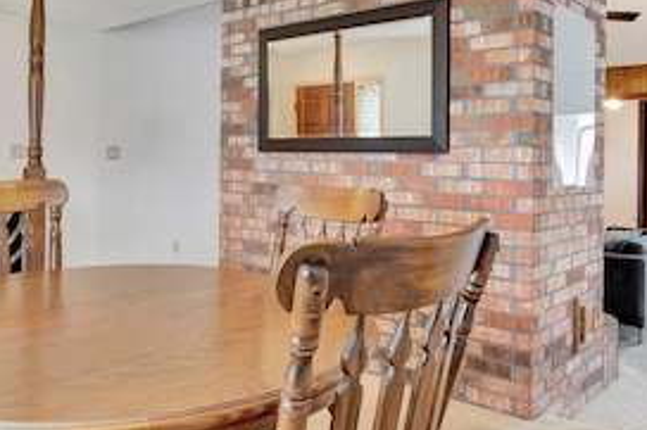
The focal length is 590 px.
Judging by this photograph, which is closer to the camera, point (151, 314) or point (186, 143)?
point (151, 314)

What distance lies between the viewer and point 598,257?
3.20m

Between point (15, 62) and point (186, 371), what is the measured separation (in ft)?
16.4

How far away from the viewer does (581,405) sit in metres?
3.14

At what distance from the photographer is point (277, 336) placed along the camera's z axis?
134 cm

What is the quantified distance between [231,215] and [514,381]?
2073 mm

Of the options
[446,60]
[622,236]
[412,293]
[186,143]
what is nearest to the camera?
[412,293]

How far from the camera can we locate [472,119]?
9.02 ft

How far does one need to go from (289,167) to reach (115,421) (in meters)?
2.72

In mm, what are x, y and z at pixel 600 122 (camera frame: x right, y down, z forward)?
(1507, -513, 3045)

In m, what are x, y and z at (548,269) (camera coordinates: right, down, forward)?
(1.07, 0.24, 2.74)

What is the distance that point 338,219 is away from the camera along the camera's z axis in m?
2.06

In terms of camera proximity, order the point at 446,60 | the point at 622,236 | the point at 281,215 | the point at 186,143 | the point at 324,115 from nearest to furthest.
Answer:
1. the point at 281,215
2. the point at 446,60
3. the point at 324,115
4. the point at 622,236
5. the point at 186,143

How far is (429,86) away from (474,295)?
2015 millimetres

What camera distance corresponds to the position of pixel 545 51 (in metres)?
2.60

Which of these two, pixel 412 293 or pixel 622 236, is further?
pixel 622 236

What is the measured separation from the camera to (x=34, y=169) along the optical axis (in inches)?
125

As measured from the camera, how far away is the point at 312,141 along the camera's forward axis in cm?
344

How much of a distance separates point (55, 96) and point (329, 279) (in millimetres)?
5528

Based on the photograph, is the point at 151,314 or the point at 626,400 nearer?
the point at 151,314

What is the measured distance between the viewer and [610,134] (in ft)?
22.7

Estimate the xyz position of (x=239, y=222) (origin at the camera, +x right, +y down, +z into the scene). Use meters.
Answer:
(-0.53, 0.02, 3.91)

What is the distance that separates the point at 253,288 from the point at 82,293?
1.60 ft
